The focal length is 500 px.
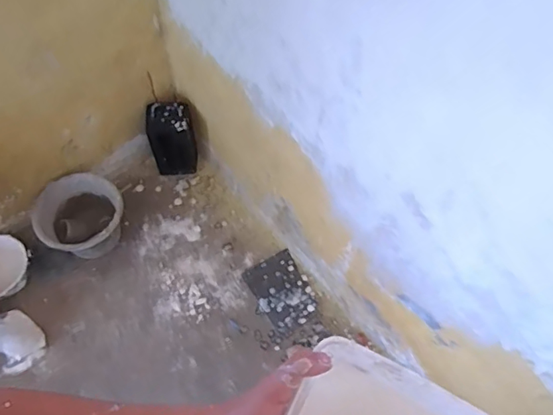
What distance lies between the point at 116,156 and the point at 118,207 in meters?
0.19

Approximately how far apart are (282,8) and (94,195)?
0.90 m

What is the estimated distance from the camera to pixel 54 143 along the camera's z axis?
1.42 meters

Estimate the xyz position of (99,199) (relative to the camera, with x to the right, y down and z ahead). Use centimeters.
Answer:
(-54.7, -2.4, 153.9)

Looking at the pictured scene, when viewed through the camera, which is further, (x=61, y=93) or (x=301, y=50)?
(x=61, y=93)

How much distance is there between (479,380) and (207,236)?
0.92 meters

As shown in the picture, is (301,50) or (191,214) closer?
(301,50)

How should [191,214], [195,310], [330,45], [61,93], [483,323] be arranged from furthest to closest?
[191,214] > [195,310] > [61,93] > [483,323] > [330,45]

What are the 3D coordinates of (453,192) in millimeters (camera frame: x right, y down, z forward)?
(293, -25, 820)

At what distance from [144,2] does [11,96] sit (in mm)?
417

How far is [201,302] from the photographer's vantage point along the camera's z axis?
59.74 inches

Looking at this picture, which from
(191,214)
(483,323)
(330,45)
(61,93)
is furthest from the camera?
(191,214)

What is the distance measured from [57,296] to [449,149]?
1.20m

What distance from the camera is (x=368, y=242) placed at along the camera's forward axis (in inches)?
44.45

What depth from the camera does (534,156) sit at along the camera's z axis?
2.237 feet

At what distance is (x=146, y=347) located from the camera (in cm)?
146.5

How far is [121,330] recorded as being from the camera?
147.3cm

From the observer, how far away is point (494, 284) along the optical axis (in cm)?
85.6

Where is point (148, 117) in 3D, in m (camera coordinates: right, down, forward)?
(-0.404, -0.286, 1.572)

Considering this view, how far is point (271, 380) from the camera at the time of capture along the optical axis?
1.369 feet

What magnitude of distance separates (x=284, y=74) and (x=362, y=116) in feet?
0.70

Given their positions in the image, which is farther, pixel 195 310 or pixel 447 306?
pixel 195 310

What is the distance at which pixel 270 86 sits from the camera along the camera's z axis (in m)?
1.08
